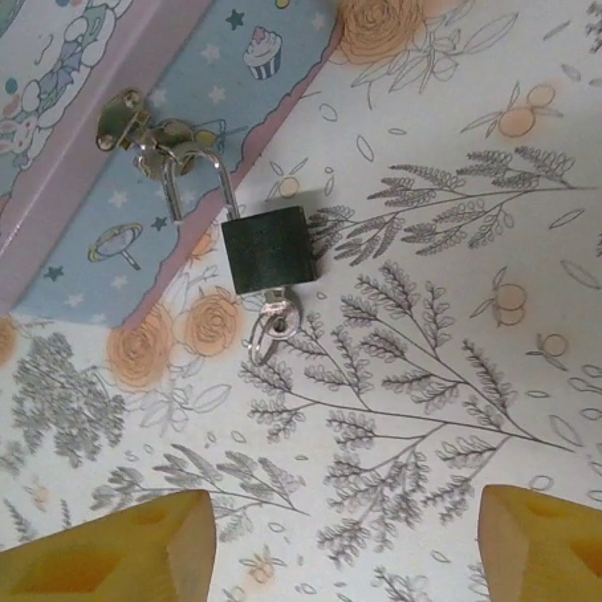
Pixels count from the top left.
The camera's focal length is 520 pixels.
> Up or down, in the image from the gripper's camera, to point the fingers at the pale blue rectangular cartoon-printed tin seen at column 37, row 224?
The gripper should go up.
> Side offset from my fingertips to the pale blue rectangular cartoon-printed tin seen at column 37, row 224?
10 cm left to line up with the pale blue rectangular cartoon-printed tin seen at column 37, row 224.
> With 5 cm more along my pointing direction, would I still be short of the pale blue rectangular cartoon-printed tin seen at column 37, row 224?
Yes.
